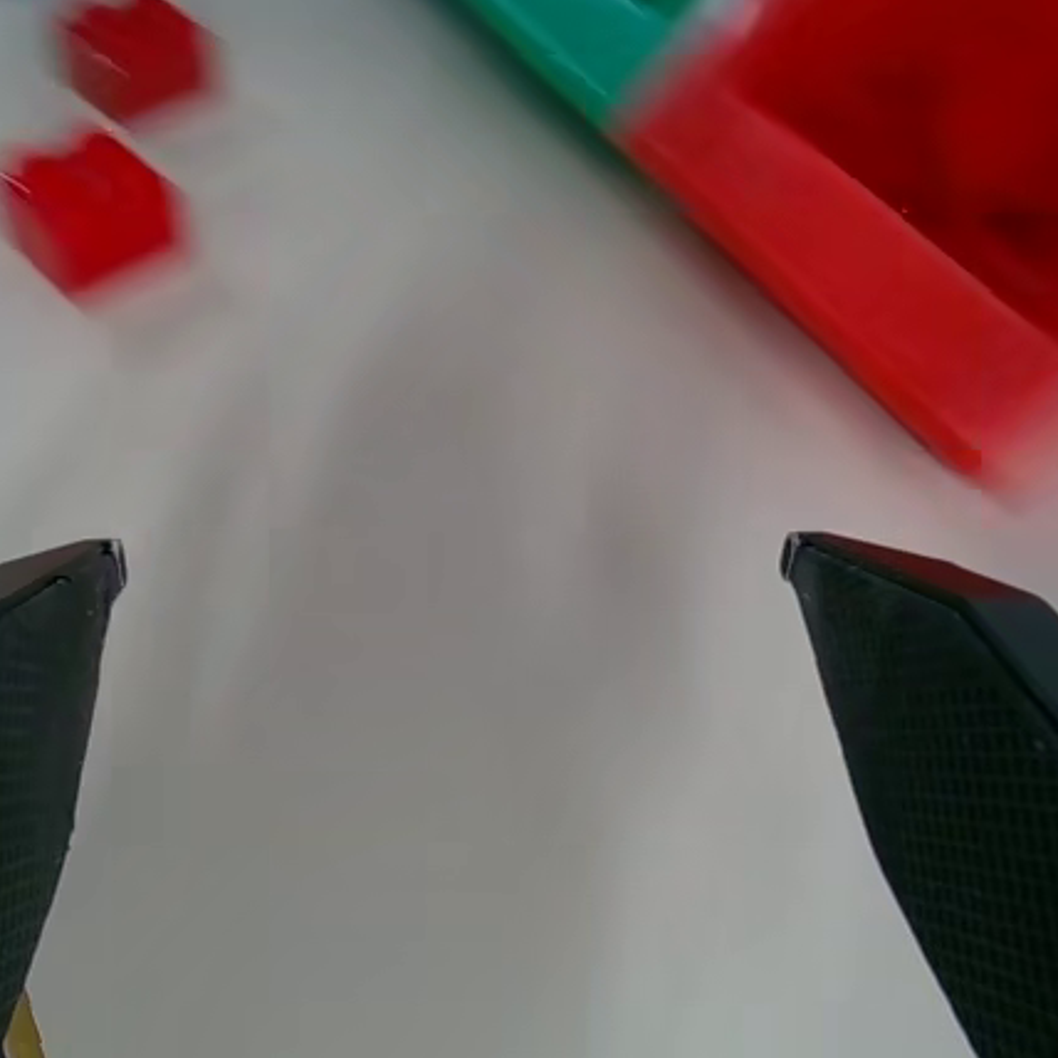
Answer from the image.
Prompt: Must the red block @ (134,55) go left or right to be in the horizontal centre of the picture?
Response: right

Prompt: Is the red block @ (134,55) broader than 0.8 inches? Yes or no?
Response: yes

